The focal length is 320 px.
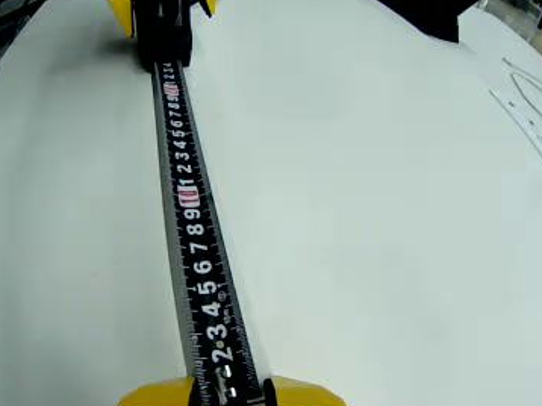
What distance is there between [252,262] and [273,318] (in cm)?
2.9

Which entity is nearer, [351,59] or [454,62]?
[351,59]

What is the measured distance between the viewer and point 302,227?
0.168 metres

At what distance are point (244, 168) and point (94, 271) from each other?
0.101 meters

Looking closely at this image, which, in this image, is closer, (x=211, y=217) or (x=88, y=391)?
(x=88, y=391)

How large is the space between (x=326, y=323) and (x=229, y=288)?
0.048 metres

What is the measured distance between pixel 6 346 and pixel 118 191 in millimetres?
107

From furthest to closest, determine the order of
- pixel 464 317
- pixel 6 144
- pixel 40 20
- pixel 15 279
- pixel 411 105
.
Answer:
pixel 40 20
pixel 411 105
pixel 6 144
pixel 464 317
pixel 15 279

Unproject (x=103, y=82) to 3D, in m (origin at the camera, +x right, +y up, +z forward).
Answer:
(-0.135, 0.104, 0.228)

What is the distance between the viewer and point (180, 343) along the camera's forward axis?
126 millimetres

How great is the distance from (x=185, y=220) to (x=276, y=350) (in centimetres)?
7.5

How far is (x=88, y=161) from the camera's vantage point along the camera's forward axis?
17.8cm

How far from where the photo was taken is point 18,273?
12.9 centimetres

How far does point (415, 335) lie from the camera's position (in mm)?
141

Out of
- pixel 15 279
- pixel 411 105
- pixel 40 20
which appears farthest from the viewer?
pixel 40 20

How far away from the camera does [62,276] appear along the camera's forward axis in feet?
0.438

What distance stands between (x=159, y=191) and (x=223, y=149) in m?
0.048

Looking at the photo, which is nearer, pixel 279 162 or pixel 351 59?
pixel 279 162

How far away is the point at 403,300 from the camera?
5.94 inches

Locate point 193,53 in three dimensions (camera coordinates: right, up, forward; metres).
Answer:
(-0.065, 0.135, 0.261)

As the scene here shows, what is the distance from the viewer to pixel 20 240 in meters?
0.140

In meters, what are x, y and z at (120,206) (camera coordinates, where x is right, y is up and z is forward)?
(-0.081, -0.001, 0.161)

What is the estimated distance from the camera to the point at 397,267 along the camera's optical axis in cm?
16.2
